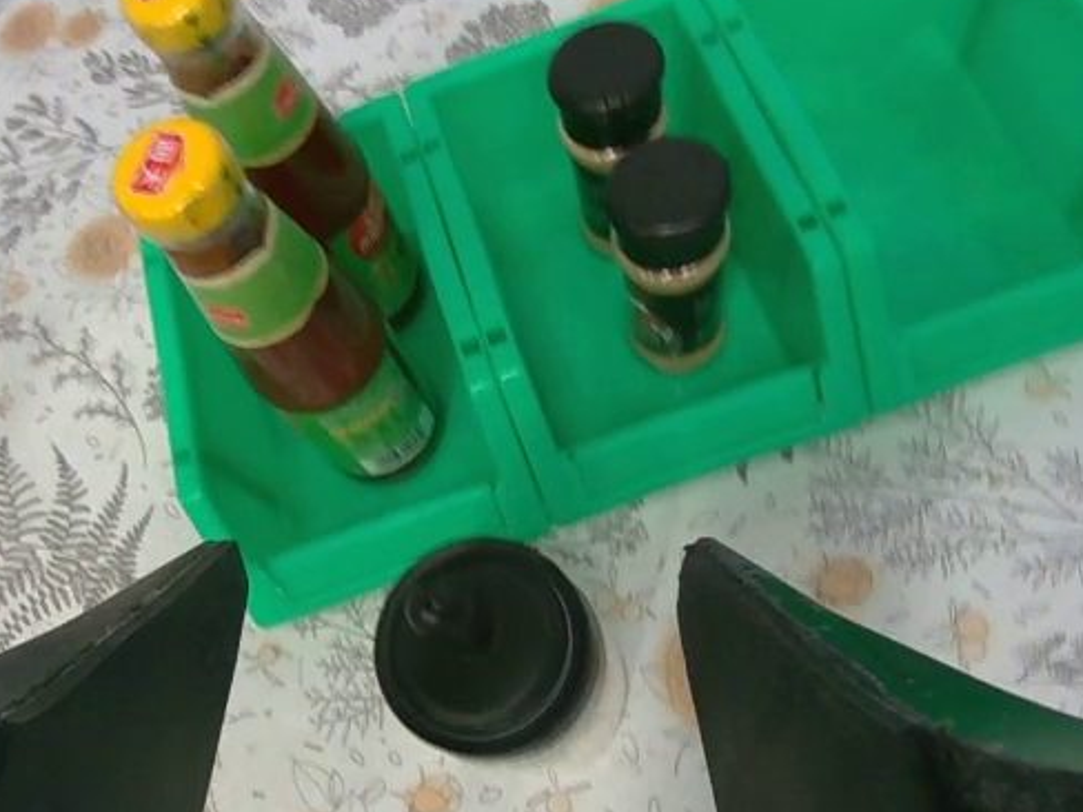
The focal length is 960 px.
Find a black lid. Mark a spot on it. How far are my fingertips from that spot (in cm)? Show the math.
Where the fingertips would meet: pixel (456, 557), depth ≈ 14.9 cm
Black lid: pixel (489, 628), depth ≈ 26.2 cm
Forward = object depth - fingertip depth = 26.2 - 14.9 = 11.3 cm
Right of the fingertips ≈ 0.8 cm
Down from the fingertips ≈ 3.3 cm
Straight-line distance = √(forward² + right² + down²) = √(11.3² + 0.8² + 3.3²) = 11.8 cm
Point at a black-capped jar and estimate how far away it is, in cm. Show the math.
Location: (671, 185)
Edges: (615, 254), (726, 254)
Size in pixels = 726 - 615 = 111 px
Real size ≈ 3.7 cm
Distance from the camera = focal length · real size / size in pixels = 960 · 3.7 / 111 = 32.0 cm
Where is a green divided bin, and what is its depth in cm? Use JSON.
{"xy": [990, 127], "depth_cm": 40.1}
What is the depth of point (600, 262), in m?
0.423
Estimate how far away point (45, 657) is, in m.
0.095
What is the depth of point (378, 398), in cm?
34.5
